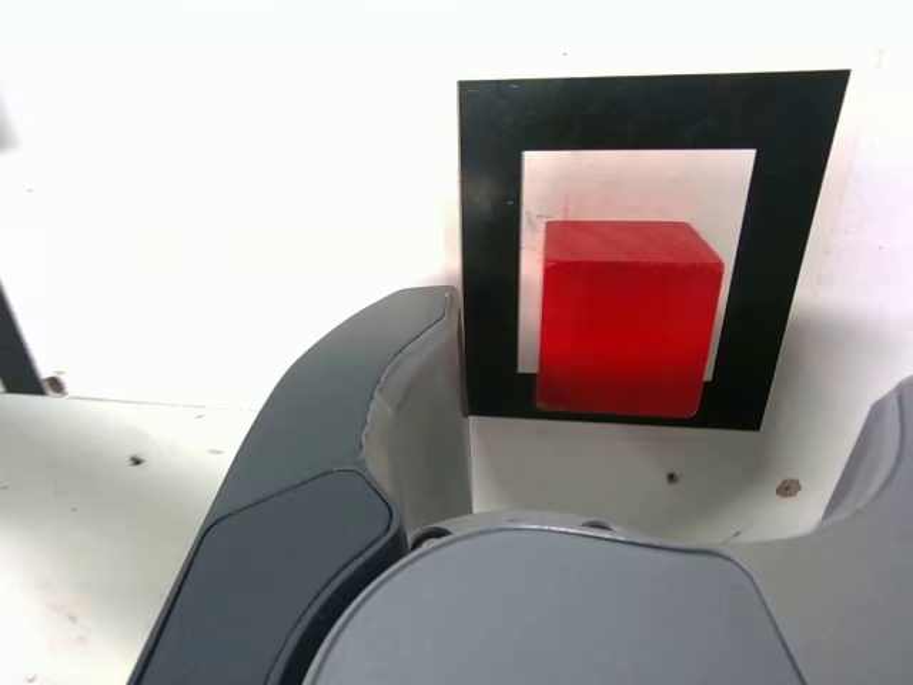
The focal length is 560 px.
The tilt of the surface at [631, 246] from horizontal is 88 degrees.
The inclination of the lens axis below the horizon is 63 degrees.
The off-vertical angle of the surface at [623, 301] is 89 degrees.
